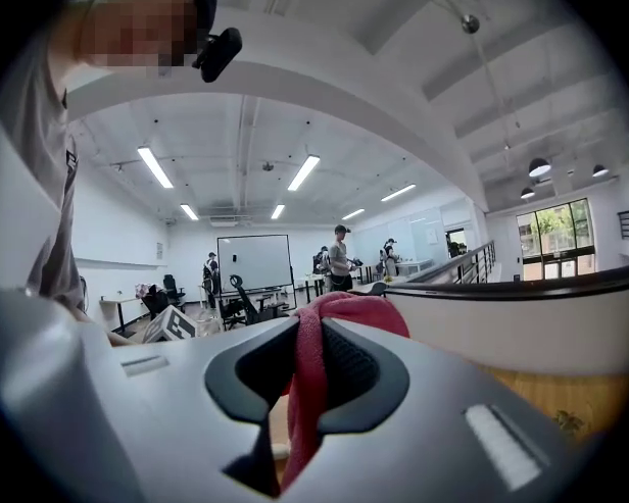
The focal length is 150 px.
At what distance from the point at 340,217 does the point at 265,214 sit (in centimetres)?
309.1

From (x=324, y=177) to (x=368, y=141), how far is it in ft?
5.425

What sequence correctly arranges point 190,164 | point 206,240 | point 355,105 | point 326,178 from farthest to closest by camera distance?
point 206,240 → point 326,178 → point 190,164 → point 355,105

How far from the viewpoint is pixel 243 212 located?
5271 millimetres

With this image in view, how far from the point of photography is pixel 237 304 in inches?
113.68

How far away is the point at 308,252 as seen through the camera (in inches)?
234.02

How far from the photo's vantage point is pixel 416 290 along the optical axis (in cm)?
62.7

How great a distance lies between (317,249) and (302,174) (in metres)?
3.548

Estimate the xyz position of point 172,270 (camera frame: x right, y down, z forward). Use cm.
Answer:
(-505.2, 73.0, 431.9)

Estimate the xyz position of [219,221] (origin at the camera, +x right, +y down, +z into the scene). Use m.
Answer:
(-3.411, -1.042, 4.943)

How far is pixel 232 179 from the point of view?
10.990 ft

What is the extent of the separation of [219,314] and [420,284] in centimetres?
298.6

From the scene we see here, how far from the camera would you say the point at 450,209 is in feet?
12.321

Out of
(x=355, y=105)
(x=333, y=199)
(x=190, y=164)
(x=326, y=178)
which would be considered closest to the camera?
(x=355, y=105)

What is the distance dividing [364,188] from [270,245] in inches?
166.87

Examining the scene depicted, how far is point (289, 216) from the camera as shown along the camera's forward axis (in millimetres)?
5852

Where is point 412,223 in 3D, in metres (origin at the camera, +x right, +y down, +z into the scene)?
(3.315, -0.920, 4.698)

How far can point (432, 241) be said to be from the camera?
13.590ft

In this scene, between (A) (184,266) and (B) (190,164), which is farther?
(A) (184,266)

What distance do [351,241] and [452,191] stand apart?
428.9 cm

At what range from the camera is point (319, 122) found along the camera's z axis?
2419 millimetres

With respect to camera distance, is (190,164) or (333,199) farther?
(333,199)
